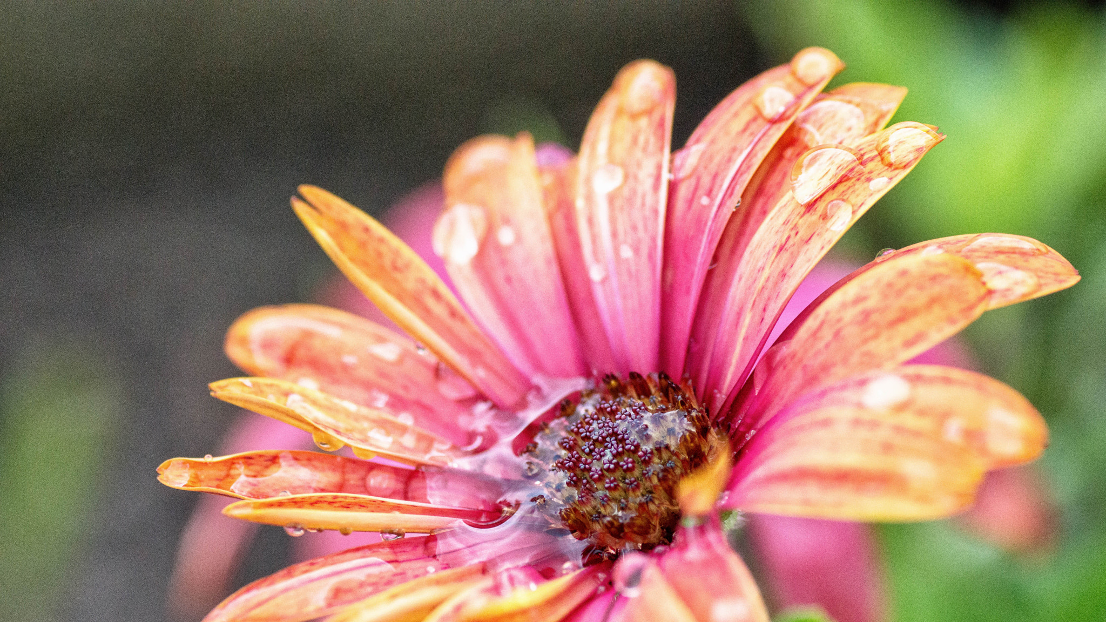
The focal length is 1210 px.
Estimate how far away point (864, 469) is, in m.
0.057
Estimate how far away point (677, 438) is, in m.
0.084
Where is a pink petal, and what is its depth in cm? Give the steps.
Position in the image: (726, 181)
Endpoints: (663, 366), (808, 48)
Apparent size = sqrt((808 - 663)^2 + (366 - 48)^2) = 349 px
True size: about 2.4 cm
Distance = focal length * true size / apparent size = 1210 * 2.4 / 349 = 8.3 cm
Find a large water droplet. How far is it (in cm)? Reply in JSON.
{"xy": [830, 123], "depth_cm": 7.7}
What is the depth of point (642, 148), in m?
0.084
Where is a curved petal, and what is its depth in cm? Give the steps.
Position in the image: (326, 479)
Endpoints: (157, 470), (499, 489)
Apparent size = sqrt((499 - 157)^2 + (489 - 470)^2) = 343 px
True size: about 2.2 cm
Distance = focal length * true size / apparent size = 1210 * 2.2 / 343 = 7.8 cm
